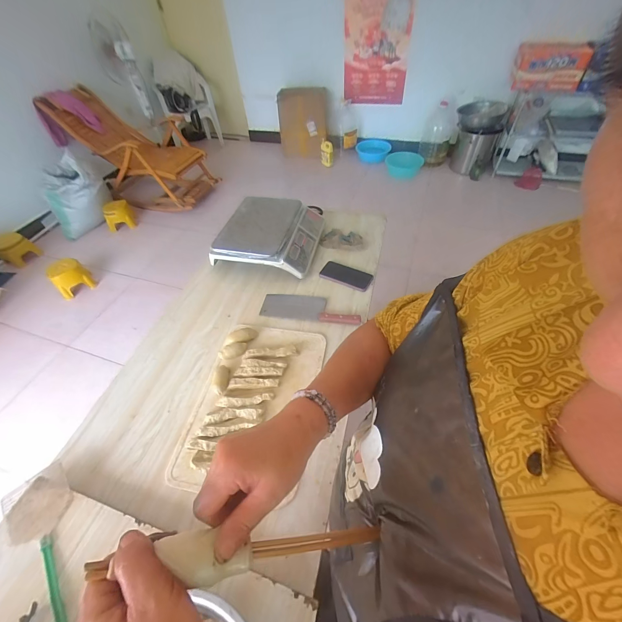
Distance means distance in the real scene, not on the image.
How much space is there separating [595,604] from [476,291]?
20.9 cm

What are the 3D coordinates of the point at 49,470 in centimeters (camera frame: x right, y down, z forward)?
(-52.6, 32.1, 60.3)

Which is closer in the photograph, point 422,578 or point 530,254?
point 422,578

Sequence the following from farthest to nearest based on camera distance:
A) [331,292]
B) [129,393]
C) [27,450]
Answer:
[27,450] > [331,292] > [129,393]

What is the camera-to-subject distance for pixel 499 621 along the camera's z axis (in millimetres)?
163

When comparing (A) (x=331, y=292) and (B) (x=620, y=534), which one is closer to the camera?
(B) (x=620, y=534)

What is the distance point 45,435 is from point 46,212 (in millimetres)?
1613

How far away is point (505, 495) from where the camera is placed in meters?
0.18

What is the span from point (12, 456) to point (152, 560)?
5.607 feet

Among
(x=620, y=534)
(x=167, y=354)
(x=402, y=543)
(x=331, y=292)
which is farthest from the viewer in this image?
(x=331, y=292)

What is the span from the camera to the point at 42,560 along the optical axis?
1.664 feet

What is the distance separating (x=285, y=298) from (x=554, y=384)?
78.7 centimetres

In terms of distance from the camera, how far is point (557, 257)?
0.722 ft

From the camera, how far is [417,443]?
0.26m

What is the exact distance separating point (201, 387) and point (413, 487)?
604 millimetres

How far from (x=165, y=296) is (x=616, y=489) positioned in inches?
80.79

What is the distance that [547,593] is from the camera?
0.15 m

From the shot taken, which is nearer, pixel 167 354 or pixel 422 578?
pixel 422 578

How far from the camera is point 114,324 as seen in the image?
175.7 centimetres

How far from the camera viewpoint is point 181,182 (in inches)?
97.67

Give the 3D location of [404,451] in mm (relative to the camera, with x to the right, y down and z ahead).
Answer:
(83, 124, 265)

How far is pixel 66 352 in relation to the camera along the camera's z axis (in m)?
1.66

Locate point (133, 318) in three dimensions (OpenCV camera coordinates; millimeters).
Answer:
(-1067, 42, 1796)
